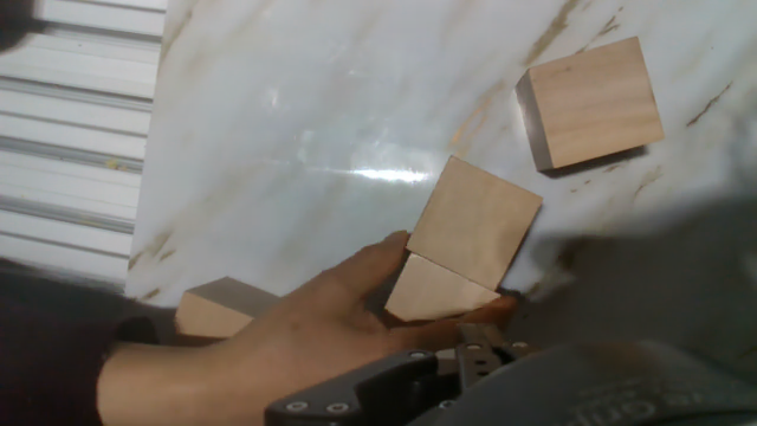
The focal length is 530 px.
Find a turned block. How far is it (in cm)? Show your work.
Position in the image: (219, 305)
Opposite edges: (176, 324), (268, 293)
Apparent span = sqrt((268 - 176)**2 + (324 - 293)**2) = 97 px
True span ~ 6.4 cm
Distance from the camera = focal length * true span / apparent span = 530 * 6.4 / 97 = 35.0 cm
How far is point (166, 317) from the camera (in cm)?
39.2
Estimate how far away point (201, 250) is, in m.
0.387
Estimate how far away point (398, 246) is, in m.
0.303
